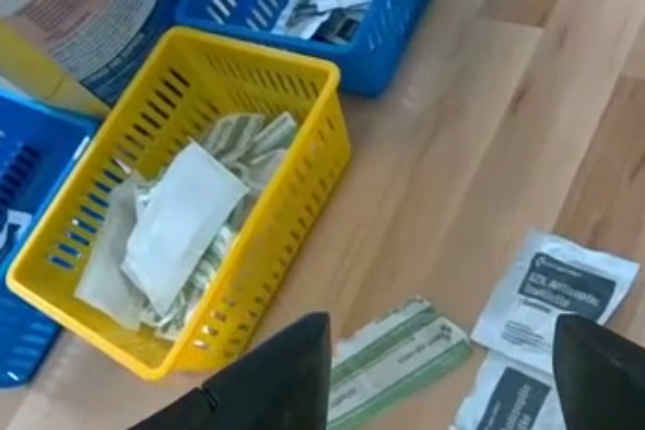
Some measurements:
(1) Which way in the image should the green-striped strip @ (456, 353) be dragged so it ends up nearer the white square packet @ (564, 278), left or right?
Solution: Right.
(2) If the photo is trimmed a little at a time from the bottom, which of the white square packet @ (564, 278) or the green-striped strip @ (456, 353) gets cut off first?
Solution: The green-striped strip.
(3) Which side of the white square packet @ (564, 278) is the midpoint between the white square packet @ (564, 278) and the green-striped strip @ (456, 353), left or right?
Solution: Left.
